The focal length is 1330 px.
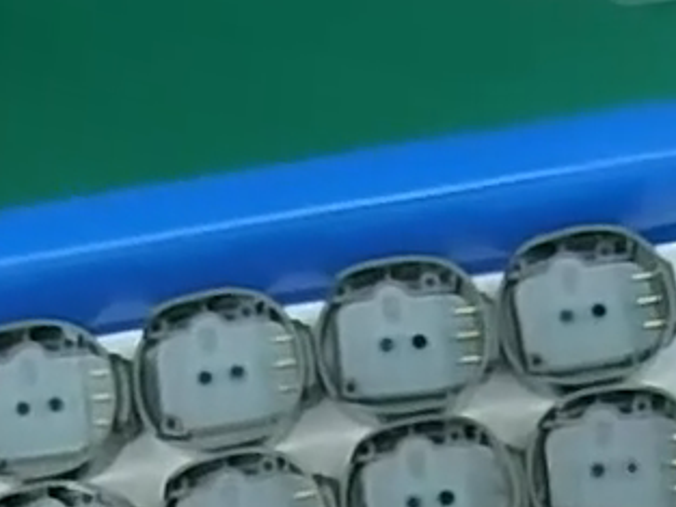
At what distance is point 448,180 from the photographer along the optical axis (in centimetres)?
21.0

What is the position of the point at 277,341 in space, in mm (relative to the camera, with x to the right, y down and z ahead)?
(-10, 14, 213)

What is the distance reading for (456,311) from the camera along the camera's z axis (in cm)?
21.3

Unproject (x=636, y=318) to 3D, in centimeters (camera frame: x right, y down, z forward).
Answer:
(4.8, 1.0, 21.2)

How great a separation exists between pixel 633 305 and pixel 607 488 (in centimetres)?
3.0

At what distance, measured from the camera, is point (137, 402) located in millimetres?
212

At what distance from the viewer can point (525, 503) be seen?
0.205 metres

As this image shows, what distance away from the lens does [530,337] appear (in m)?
0.210

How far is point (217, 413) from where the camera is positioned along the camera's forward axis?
21.3 cm

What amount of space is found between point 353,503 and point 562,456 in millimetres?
34

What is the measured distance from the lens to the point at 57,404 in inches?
8.44

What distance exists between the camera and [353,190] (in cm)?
21.1

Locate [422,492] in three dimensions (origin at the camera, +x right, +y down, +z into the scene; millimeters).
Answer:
(13, 38, 206)

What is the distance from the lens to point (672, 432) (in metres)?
0.206

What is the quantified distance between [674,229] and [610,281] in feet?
0.056
